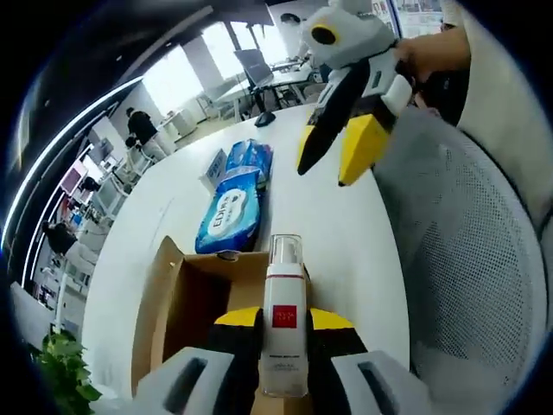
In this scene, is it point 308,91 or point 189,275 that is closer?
point 189,275

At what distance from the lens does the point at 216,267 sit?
0.219m

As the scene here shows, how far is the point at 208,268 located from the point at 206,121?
472.2 centimetres

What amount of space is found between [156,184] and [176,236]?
17.74 inches

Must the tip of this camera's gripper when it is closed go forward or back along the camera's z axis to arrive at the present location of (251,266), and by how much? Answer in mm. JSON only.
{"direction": "forward", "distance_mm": 85}

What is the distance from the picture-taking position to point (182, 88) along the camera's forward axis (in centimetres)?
295.4

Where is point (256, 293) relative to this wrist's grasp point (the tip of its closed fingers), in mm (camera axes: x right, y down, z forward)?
(-40, 48, 124)

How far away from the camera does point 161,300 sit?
273mm

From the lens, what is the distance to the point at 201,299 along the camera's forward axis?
0.725 feet

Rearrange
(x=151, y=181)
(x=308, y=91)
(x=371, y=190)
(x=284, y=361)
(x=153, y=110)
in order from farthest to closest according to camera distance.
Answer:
1. (x=153, y=110)
2. (x=308, y=91)
3. (x=151, y=181)
4. (x=371, y=190)
5. (x=284, y=361)

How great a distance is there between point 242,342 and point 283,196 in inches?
11.72

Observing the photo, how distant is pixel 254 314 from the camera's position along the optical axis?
3.78 inches

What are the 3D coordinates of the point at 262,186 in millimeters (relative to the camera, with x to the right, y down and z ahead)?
(-49, -82, 377)

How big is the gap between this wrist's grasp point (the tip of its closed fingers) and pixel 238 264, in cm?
9.7

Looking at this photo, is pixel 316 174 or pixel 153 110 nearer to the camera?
pixel 316 174

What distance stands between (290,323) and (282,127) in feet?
1.903

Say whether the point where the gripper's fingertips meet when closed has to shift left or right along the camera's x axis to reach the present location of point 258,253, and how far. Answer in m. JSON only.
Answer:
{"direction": "left", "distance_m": 0.024}

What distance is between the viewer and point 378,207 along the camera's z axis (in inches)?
10.61

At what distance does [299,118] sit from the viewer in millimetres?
553

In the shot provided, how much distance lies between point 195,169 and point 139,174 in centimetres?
258.7

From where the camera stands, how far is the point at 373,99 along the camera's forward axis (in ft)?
0.286

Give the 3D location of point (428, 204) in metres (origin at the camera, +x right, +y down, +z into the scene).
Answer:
(0.202, -0.029, 0.198)

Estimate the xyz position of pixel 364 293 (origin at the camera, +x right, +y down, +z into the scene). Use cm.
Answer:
(10.1, 8.7, 20.6)

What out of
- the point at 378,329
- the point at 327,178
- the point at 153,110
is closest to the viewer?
the point at 378,329

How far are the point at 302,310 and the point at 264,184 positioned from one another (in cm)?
31.6

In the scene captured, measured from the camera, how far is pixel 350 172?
10.2 centimetres

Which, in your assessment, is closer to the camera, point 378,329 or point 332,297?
point 378,329
